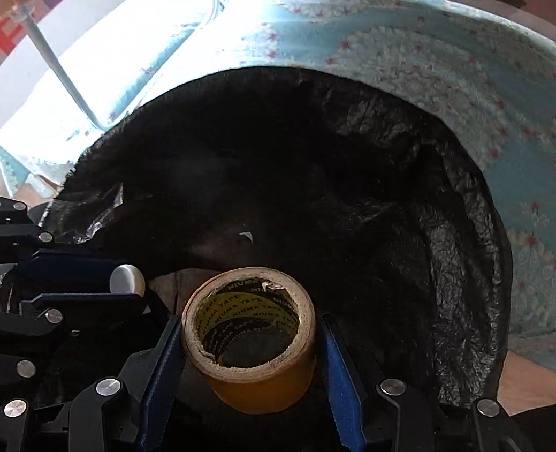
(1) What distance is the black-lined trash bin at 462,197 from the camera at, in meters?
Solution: 0.112 m
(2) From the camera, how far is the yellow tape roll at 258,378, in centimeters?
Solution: 9.2 cm
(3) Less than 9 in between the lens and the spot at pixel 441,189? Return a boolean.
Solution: true
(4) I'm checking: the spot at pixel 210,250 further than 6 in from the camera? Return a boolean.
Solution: true
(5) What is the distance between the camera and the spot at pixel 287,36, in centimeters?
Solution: 41.1 cm
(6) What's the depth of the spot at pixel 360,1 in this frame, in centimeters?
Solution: 42.2 cm
